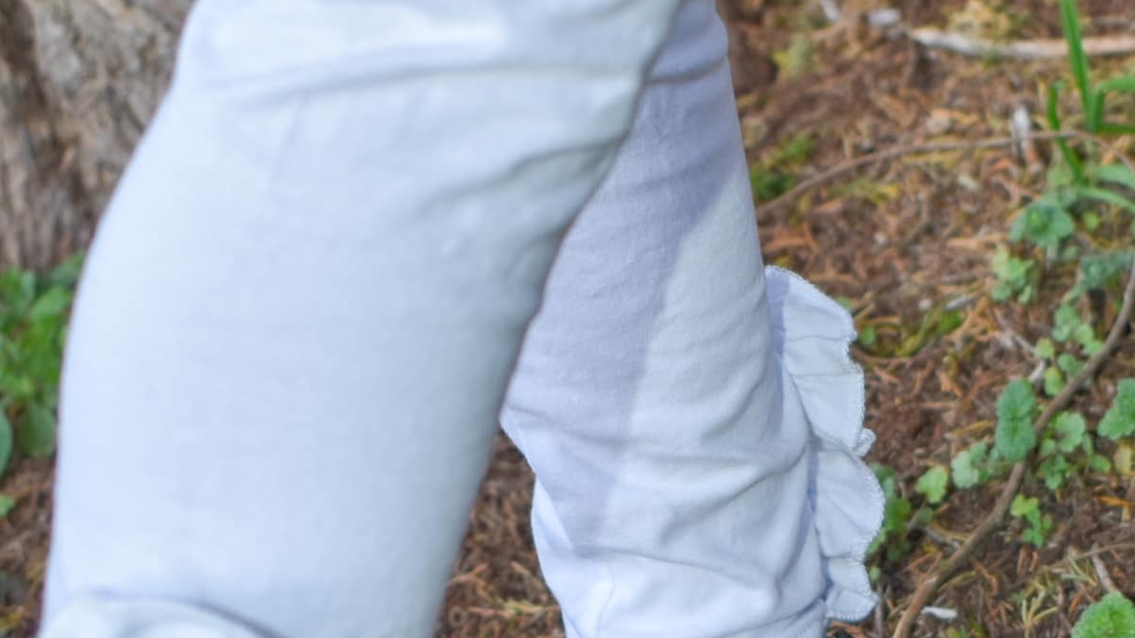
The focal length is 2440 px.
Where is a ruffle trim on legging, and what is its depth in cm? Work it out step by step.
Pixel: (830, 433)
Edge pixels: (803, 280), (861, 616)
Size in the image = √((861 − 803)² + (616 − 280)²) = 341 px
Actual size ≈ 8.9 cm
Distance = focal length × actual size ÷ size in the image = 2440 × 8.9 ÷ 341 = 63.7 cm
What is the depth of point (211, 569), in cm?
43.4
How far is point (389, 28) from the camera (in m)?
0.42
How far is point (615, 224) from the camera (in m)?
0.55
